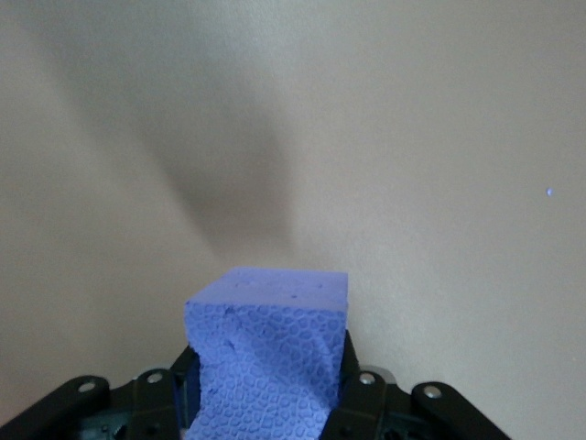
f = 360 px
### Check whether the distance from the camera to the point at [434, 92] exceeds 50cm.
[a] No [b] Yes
a

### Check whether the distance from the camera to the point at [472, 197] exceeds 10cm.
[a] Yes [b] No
a

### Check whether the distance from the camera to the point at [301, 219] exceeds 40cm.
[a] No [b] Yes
a

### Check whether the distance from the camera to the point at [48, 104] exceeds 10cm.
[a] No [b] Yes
b

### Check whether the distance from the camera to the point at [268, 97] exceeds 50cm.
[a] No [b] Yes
a

